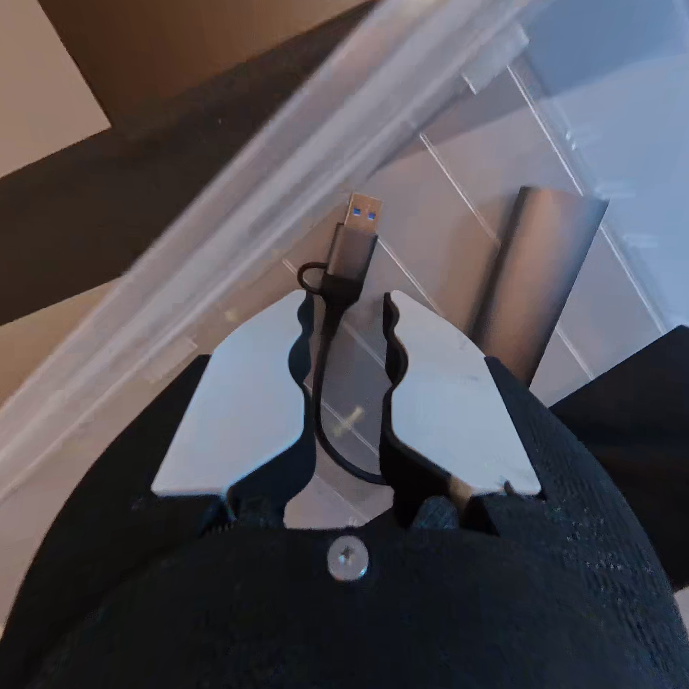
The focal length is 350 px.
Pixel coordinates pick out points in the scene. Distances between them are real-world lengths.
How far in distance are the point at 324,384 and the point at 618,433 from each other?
120 mm

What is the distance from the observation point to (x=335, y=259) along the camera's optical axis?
13.3 cm

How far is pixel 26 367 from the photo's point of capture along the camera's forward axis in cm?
16.2

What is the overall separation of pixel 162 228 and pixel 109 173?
0.083 ft

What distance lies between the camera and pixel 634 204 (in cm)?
12.8

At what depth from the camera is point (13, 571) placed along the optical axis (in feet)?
0.336

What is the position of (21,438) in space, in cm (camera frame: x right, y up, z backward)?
(-13.7, -3.9, -15.5)

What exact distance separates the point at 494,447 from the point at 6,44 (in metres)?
0.187

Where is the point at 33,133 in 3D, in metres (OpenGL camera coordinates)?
(-0.110, 0.076, -0.120)

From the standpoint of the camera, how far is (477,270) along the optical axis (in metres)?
0.140

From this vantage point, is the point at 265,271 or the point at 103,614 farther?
the point at 265,271

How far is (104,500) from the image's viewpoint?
0.208 ft

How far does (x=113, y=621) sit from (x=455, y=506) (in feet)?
0.173

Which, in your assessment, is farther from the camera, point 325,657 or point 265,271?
point 265,271

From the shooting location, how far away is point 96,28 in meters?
0.106

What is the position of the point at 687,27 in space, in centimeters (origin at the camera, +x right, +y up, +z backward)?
(11.2, 10.3, -10.4)

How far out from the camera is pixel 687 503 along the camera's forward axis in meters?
0.108

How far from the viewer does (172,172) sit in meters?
0.125

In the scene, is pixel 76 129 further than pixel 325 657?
Yes

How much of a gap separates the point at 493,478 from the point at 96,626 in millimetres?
62

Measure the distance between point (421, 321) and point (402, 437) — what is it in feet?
0.145
